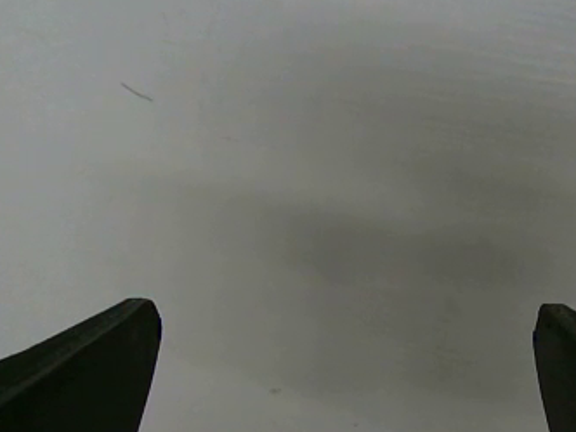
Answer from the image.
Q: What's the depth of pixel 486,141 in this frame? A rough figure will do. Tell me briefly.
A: Looks like 228mm.
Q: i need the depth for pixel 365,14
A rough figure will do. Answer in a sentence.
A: I'd say 229mm.
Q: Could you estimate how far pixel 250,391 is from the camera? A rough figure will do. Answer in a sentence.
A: That's 304mm.
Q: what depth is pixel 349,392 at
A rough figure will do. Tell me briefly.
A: About 286mm.
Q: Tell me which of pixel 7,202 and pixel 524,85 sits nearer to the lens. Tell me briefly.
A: Closer: pixel 524,85
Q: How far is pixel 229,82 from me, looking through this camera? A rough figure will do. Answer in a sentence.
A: Its depth is about 255mm.
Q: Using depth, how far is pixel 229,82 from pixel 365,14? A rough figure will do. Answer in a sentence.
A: I'd say 57mm.
